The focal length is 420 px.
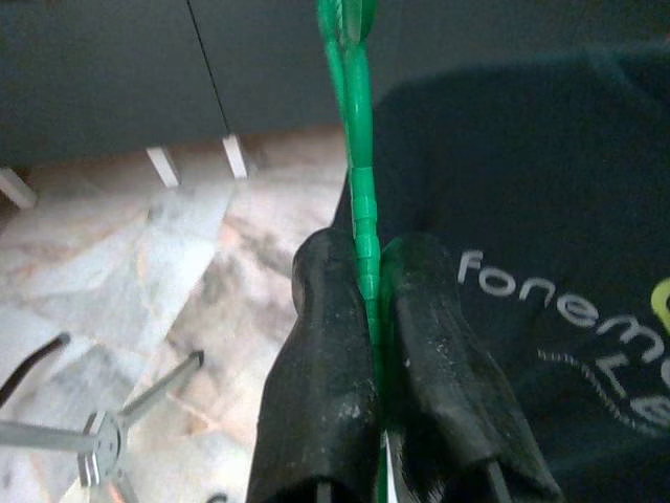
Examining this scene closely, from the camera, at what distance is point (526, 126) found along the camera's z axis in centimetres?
20.0

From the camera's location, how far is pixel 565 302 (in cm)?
27.3

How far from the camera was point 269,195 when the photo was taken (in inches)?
43.02

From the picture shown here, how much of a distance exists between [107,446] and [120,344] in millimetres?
410

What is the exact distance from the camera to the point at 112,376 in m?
0.82

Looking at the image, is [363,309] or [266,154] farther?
[266,154]

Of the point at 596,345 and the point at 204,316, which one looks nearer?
the point at 596,345

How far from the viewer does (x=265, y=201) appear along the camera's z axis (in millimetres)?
1080

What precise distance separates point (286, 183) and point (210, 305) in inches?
15.38

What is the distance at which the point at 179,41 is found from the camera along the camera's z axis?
725mm

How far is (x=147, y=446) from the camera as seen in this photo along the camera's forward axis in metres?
0.74

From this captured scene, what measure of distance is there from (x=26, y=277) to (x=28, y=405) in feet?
1.06

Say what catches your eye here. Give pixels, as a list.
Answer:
- green hanger [355, 157]

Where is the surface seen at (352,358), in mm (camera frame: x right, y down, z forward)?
(2, 15, 60)

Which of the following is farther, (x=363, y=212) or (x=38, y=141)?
(x=38, y=141)

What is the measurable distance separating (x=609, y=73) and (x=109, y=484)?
1.991 feet

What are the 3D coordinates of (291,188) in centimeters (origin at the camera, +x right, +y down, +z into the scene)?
(-11.8, -17.1, 110.6)

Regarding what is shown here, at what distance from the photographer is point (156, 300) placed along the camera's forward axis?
0.92 meters
